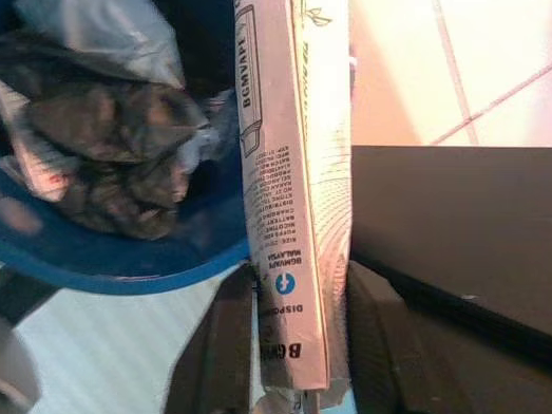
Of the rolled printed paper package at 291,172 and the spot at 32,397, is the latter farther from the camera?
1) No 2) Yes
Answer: 2) Yes
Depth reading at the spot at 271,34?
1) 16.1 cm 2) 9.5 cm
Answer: 2) 9.5 cm
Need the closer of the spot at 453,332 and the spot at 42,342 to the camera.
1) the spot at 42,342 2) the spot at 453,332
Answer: 2) the spot at 453,332
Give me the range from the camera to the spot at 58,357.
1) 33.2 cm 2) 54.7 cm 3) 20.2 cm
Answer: 2) 54.7 cm
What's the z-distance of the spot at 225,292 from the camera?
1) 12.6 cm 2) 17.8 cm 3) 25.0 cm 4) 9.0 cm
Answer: 4) 9.0 cm
